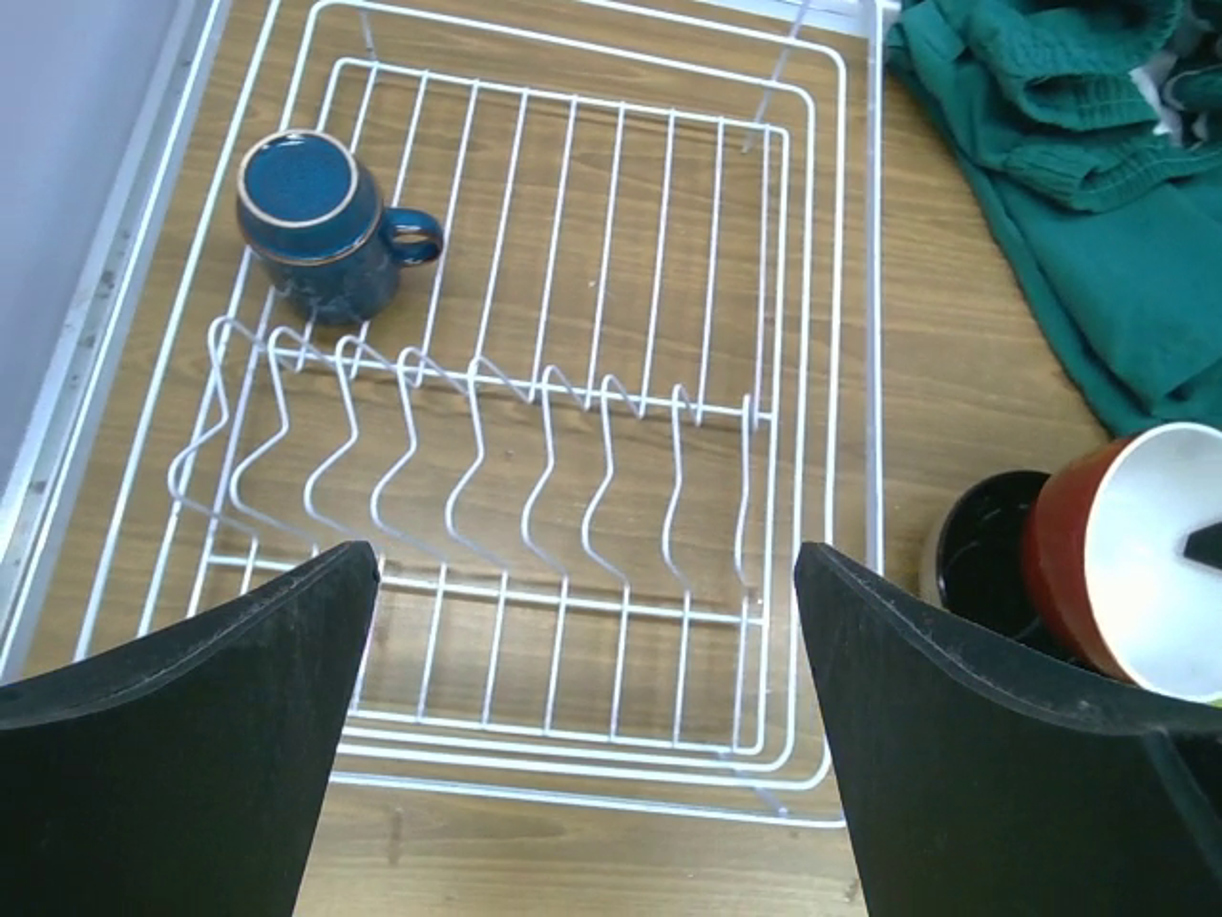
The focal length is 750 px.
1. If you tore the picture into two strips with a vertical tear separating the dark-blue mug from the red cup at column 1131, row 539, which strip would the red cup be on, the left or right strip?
Right
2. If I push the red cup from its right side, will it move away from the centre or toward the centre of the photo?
Toward the centre
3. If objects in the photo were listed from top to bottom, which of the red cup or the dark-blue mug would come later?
The red cup
